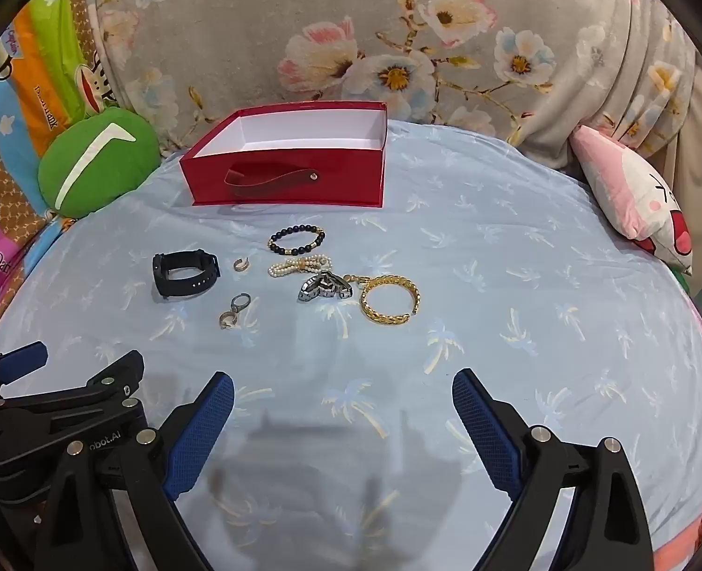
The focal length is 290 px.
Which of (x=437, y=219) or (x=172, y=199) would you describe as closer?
(x=437, y=219)

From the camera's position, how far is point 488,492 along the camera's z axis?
0.497 ft

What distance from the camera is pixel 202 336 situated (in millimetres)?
248

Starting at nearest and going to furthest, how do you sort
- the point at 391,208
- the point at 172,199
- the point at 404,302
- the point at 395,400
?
1. the point at 395,400
2. the point at 404,302
3. the point at 391,208
4. the point at 172,199

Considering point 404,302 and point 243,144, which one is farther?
point 243,144

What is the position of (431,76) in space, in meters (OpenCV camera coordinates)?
(0.186, -0.477, 0.518)

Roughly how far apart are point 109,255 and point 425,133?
671 millimetres

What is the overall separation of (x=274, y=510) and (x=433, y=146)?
648mm

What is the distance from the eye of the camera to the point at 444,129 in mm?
594

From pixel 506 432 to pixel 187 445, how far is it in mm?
96

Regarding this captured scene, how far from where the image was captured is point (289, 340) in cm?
24.9

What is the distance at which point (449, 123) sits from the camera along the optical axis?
0.62m

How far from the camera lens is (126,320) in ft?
0.84

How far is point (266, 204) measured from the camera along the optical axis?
0.43 metres

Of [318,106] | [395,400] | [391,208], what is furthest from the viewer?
[318,106]

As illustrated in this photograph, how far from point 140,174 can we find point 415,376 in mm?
784

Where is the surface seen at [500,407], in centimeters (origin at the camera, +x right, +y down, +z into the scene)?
(5.0, 4.0, 8.2)

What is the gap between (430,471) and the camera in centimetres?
16.8

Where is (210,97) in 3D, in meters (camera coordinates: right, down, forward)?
(-0.336, -0.462, 0.535)

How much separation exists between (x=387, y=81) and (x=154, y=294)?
0.62 metres

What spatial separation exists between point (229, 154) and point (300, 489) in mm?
417

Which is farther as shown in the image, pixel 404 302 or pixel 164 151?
pixel 164 151

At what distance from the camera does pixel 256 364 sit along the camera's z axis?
0.755ft
